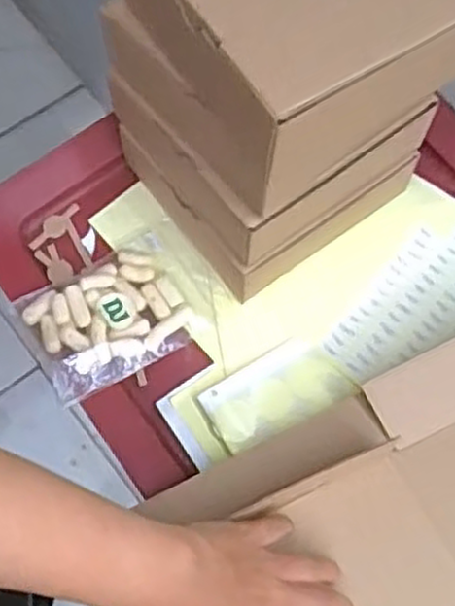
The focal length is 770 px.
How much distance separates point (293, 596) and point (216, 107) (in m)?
0.285

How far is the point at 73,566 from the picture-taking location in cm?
33.6

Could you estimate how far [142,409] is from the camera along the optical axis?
562 millimetres

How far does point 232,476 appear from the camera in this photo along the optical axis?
1.693 ft

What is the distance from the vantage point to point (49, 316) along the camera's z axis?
0.552 m

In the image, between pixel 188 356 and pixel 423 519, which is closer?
pixel 423 519

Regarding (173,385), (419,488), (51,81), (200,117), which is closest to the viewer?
(200,117)

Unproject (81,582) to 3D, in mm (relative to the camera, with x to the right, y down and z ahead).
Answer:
(-67, 128, 346)

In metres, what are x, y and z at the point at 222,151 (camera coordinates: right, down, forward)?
(-0.004, -0.092, 0.468)

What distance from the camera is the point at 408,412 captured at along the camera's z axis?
0.520 m

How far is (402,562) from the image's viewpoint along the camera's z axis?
50.1 centimetres

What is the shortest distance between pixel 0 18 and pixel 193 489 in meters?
1.405

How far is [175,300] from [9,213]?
154 mm

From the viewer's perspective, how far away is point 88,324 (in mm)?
554

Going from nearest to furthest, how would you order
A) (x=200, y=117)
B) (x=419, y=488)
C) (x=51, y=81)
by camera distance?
1. (x=200, y=117)
2. (x=419, y=488)
3. (x=51, y=81)

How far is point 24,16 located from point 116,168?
1145 millimetres

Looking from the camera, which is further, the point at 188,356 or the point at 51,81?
the point at 51,81

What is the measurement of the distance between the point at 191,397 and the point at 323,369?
3.85 inches

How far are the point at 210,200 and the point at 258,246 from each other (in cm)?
4.4

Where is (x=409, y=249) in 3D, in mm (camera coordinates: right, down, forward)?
(138, -41, 596)

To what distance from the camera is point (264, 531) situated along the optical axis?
1.507 feet

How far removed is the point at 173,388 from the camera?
1.853 ft

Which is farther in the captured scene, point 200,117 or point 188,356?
point 188,356
